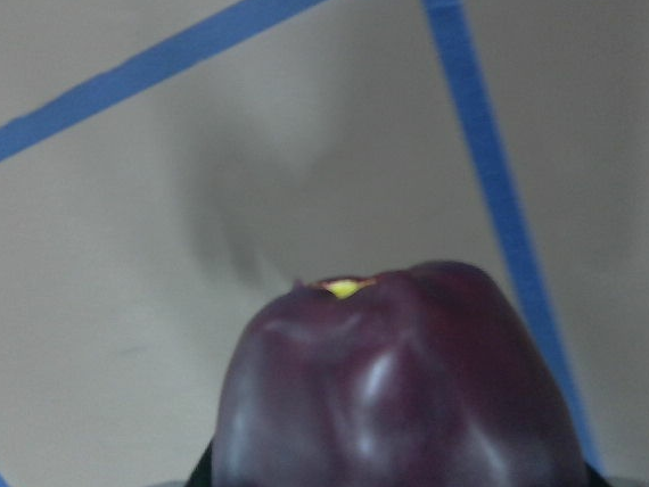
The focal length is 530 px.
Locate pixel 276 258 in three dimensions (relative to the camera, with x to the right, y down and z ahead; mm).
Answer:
(-16, 5, 179)

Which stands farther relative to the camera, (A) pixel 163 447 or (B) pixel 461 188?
(A) pixel 163 447

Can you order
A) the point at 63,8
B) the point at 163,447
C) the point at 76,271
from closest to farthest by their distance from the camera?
the point at 63,8
the point at 76,271
the point at 163,447

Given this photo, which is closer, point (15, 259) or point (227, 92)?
point (227, 92)

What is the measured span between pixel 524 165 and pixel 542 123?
0.043 ft

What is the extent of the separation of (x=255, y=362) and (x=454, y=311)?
53mm

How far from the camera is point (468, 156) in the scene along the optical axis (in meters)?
0.16

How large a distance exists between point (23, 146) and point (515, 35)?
155 mm

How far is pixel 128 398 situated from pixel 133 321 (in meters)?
0.04

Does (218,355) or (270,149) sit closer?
(270,149)

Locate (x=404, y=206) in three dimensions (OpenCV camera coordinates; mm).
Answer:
(26, -12, 167)

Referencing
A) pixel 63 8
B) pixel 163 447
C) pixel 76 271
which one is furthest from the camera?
pixel 163 447

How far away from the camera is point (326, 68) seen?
154 millimetres

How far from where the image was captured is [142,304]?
191mm

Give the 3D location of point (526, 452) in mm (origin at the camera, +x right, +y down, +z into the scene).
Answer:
(47, 49, 122)

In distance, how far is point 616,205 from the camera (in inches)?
6.30

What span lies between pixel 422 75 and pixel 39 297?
6.07 inches

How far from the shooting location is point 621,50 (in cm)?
14.4

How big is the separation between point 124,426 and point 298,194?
12.2 centimetres

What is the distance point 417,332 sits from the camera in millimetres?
124

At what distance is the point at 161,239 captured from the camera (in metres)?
0.18

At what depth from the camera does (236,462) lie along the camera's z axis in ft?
0.40

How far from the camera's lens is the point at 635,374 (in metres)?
0.18
